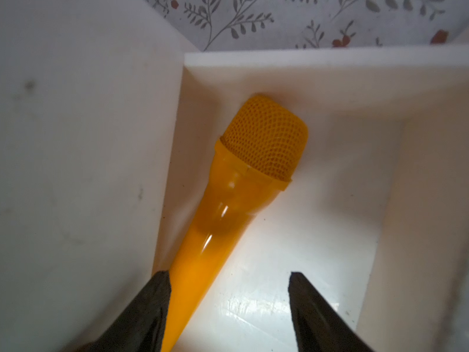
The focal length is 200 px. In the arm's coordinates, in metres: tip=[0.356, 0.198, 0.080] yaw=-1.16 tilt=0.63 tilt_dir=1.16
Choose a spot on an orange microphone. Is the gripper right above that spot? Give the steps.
Orange microphone: at (239, 188)
Spot straight below the gripper: (267, 241)
Offset right in the picture ≈ 0.000 m
Offset up in the picture ≈ 0.043 m
Picture right, in the arm's axes = (cos(yaw), sin(yaw)) = (cos(-1.16), sin(-1.16)) = (0.399, -0.917)
Picture up, in the arm's axes = (-sin(yaw), cos(yaw)) = (0.917, 0.399)
Move = offset right × picture right + offset up × picture up = 0.000 × (0.399, -0.917) + 0.043 × (0.917, 0.399) = (0.039, 0.017) m
New position = tip + move = (0.356, 0.198) + (0.039, 0.017) = (0.395, 0.215) m
Distance to move = √(0.039² + 0.017²) = 0.043 m
Lined up (within 0.02 m)? 0.043 ≥ 0.02, so no
